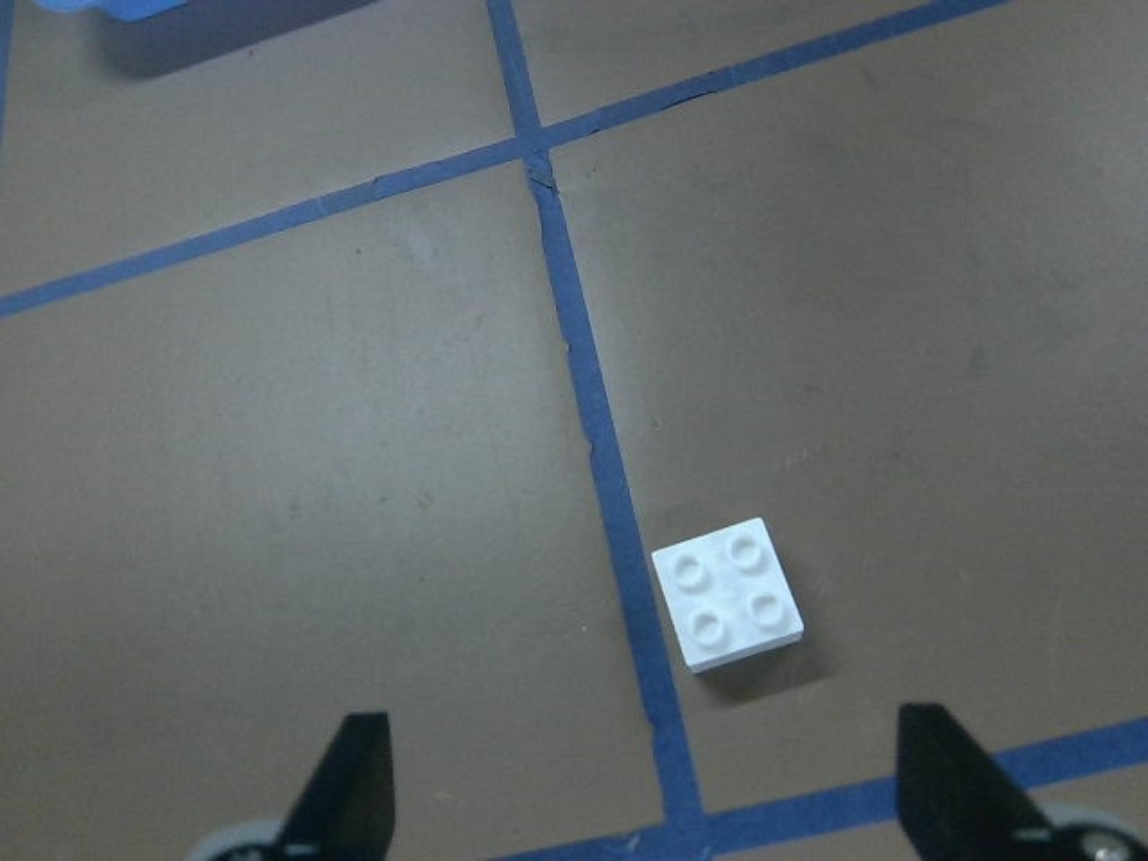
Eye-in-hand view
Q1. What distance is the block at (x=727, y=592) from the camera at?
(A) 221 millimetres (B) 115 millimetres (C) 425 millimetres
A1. (A) 221 millimetres

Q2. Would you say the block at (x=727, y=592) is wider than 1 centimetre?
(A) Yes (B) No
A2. (A) Yes

